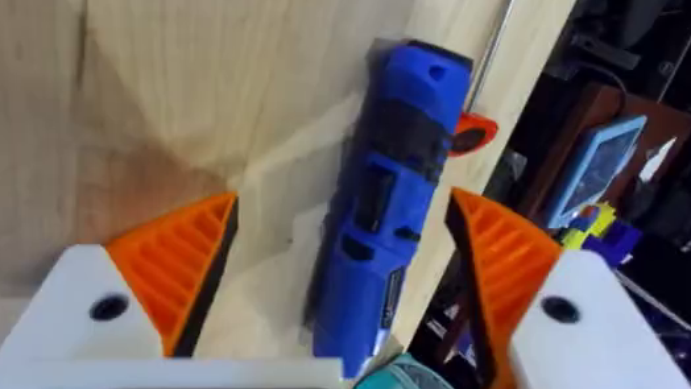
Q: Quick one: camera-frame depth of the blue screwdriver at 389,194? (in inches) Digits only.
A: 8.5
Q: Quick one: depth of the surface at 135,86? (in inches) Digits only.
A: 5.7
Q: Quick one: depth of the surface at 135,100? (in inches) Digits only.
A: 5.8
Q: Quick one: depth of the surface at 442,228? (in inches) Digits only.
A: 15.7
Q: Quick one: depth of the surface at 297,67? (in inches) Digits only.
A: 7.3
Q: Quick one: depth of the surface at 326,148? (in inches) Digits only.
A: 9.0
